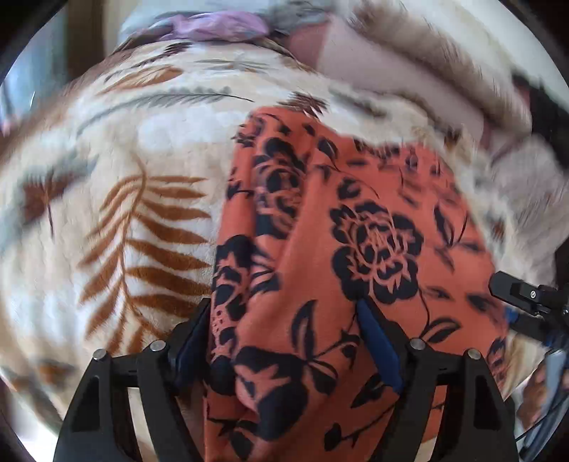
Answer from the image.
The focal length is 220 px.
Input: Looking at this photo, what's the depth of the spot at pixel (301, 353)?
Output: 7.5 centimeters.
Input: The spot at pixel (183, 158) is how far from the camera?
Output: Approximately 16.2 centimeters.
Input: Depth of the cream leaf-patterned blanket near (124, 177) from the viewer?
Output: About 13.0 centimeters.
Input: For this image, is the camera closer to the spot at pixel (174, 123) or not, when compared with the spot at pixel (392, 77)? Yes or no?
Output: yes
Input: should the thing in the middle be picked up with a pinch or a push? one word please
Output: pinch
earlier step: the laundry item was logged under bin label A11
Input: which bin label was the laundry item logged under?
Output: bin label A11
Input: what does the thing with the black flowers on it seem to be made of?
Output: soft fabric
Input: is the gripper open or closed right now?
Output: the gripper is open.
